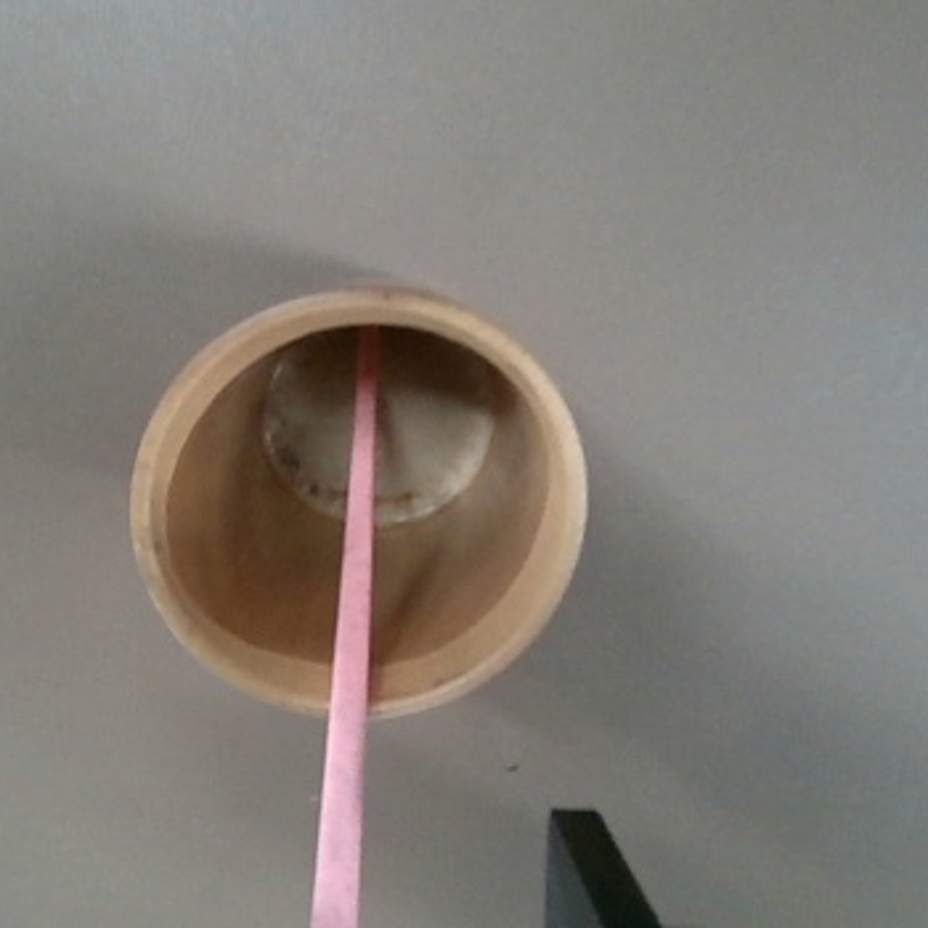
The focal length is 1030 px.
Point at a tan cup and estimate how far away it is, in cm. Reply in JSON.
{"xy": [232, 611], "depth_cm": 20.8}
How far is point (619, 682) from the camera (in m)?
0.323
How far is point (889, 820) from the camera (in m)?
0.326
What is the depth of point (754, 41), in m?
0.283
